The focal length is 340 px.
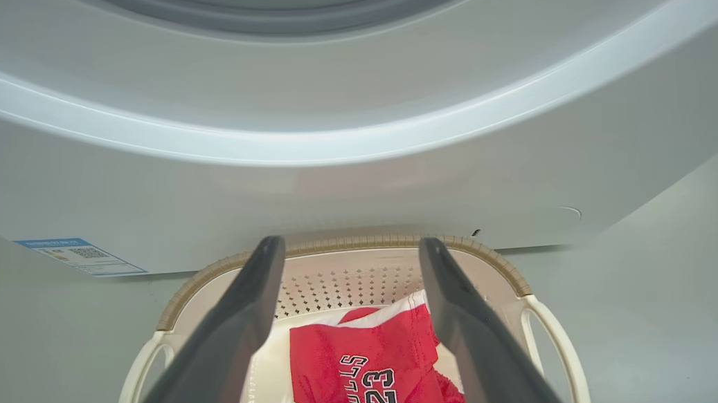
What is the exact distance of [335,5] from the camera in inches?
6.32

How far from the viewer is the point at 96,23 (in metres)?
0.161

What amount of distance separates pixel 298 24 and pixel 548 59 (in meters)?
0.126

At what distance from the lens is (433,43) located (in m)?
0.176

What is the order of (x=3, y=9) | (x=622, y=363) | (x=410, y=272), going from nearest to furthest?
(x=3, y=9) < (x=410, y=272) < (x=622, y=363)

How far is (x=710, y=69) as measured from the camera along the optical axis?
0.540 feet

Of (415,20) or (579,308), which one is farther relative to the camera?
(579,308)

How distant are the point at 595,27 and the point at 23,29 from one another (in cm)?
27.3

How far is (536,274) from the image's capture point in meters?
0.436

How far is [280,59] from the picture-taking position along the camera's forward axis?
0.603 feet

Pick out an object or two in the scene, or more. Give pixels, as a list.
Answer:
- basket [507, 275]

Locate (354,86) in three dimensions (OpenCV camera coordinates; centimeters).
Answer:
(-0.2, -6.6, 19.5)

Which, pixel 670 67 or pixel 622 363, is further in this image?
pixel 622 363

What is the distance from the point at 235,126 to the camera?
8.17 inches

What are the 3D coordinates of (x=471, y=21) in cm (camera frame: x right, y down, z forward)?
(5.4, -8.7, 16.6)

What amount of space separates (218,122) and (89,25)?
0.074 metres

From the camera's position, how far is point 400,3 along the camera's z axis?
0.525 ft

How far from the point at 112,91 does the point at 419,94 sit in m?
0.172
